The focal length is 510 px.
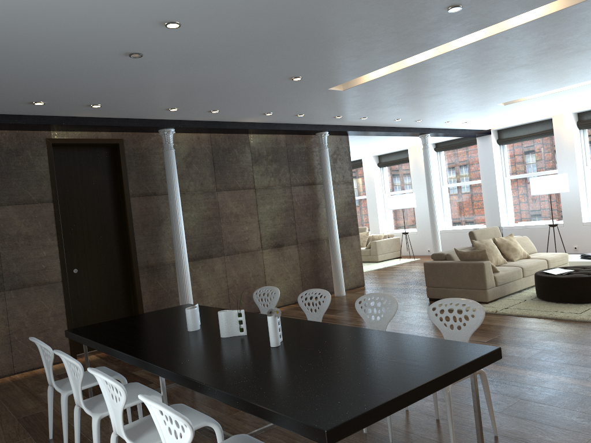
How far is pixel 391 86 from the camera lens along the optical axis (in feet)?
21.4

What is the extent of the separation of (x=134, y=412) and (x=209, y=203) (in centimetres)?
396

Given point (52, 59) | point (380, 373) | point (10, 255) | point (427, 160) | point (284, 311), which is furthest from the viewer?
point (427, 160)

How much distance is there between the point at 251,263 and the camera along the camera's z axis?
8.21 meters

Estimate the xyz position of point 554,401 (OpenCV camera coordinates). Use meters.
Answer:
(1.82, 1.27, 3.60)

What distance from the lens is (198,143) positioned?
25.4ft

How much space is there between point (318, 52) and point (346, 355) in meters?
3.10

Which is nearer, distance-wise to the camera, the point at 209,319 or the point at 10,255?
the point at 209,319

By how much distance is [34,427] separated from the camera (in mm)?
4241

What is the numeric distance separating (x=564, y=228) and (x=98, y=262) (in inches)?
373

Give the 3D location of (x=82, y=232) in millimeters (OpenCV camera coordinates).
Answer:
(-2843, 143, 6841)

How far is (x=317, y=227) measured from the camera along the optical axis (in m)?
9.13

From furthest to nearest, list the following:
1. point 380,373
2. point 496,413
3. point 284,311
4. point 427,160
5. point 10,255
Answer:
point 427,160 → point 284,311 → point 10,255 → point 496,413 → point 380,373

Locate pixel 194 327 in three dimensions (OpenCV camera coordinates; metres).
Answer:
(-0.76, 0.79, 3.82)

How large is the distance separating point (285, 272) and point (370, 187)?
290 inches

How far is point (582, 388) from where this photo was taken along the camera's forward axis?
12.4 ft

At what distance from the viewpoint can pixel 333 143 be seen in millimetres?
9512

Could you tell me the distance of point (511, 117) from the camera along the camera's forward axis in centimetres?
1054

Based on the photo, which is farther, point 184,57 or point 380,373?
point 184,57

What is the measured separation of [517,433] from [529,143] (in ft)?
33.1

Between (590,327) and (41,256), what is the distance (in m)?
6.30

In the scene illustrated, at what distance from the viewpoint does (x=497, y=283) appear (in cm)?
706

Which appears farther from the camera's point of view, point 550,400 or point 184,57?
point 184,57
